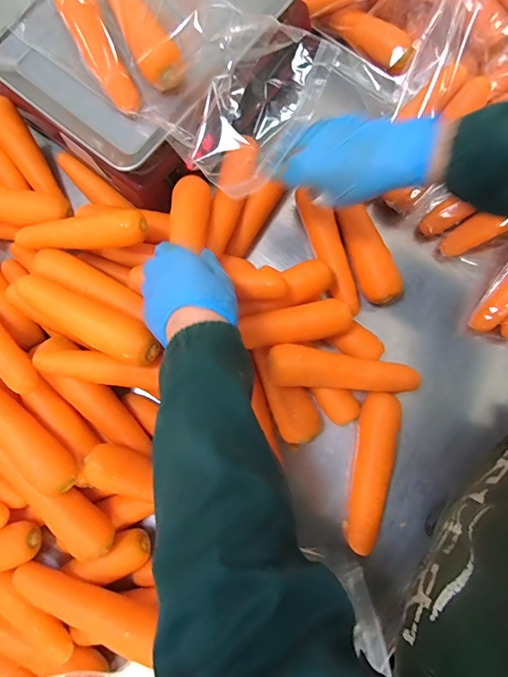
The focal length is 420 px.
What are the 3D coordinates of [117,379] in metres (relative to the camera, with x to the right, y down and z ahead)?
(-0.143, 0.043, 0.440)

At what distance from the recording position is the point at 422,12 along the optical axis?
0.52m

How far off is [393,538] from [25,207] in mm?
565

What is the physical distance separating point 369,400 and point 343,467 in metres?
0.09

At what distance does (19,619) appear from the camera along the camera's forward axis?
43.1 cm

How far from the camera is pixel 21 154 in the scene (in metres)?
0.53

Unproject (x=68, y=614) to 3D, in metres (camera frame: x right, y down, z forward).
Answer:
(-0.180, 0.268, 0.418)

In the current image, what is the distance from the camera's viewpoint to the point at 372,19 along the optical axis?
21.02 inches

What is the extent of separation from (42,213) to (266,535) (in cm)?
43.5

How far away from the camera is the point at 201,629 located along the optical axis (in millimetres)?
236

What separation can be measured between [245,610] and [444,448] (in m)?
0.35

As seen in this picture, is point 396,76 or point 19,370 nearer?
point 19,370

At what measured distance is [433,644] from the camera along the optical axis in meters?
0.25

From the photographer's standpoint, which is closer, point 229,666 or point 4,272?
point 229,666

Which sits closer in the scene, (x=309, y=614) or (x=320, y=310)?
(x=309, y=614)

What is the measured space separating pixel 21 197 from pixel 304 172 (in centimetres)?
33.5

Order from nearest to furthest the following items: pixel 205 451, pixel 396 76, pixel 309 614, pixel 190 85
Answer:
pixel 309 614 → pixel 205 451 → pixel 190 85 → pixel 396 76

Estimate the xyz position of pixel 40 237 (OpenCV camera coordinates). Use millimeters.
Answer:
(-246, -116, 479)

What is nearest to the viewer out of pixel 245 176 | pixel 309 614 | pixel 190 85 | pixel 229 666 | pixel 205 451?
pixel 229 666

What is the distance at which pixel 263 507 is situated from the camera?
280mm

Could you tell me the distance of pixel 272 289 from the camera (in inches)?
16.97

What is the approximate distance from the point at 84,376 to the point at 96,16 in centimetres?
39.3

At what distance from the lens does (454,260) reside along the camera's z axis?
522mm
